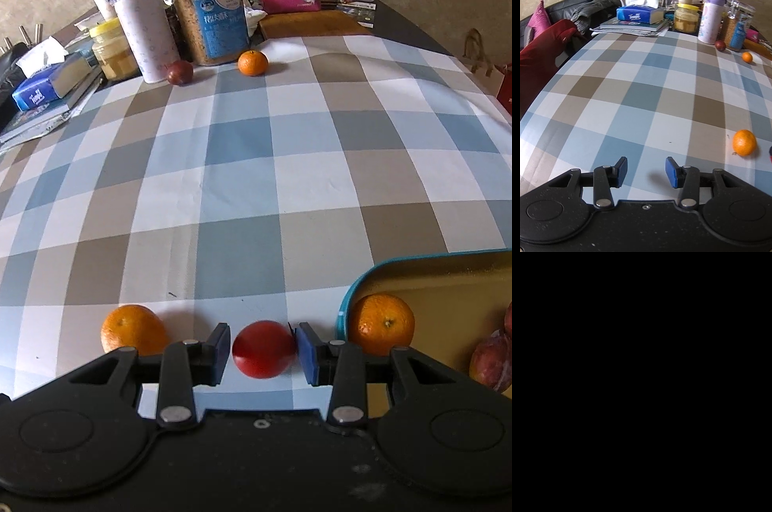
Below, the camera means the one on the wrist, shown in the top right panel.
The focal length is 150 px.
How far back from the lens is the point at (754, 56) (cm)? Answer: 36.8cm.
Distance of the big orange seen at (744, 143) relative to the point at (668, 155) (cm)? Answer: 11.9cm.
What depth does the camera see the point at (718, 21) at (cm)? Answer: 32.7cm.
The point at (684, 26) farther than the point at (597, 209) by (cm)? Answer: 36.5cm.
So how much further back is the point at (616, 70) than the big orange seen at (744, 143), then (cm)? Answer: 13.5cm.
